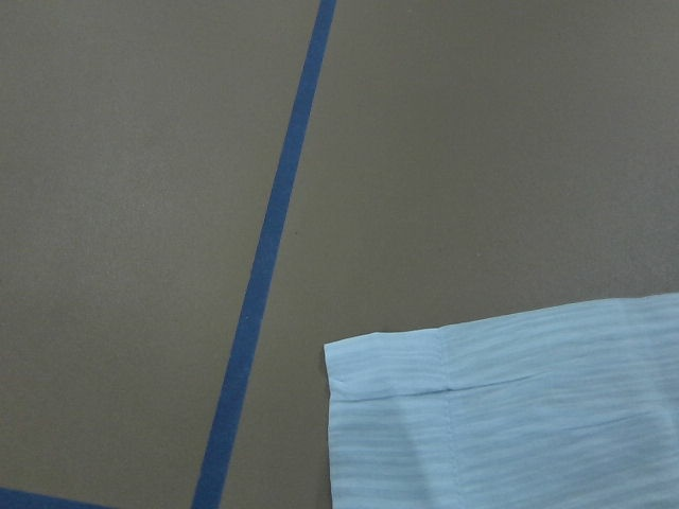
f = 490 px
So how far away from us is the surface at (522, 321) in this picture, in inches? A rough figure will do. Depth: 8 inches.
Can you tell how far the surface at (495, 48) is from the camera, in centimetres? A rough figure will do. Its depth is about 29 centimetres.
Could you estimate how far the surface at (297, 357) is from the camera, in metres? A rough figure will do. That's 0.20 metres.
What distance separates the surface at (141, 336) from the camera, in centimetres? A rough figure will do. Looks like 21 centimetres.
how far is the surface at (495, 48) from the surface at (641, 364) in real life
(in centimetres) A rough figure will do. It's about 19 centimetres.
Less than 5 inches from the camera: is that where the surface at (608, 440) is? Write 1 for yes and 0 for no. 0
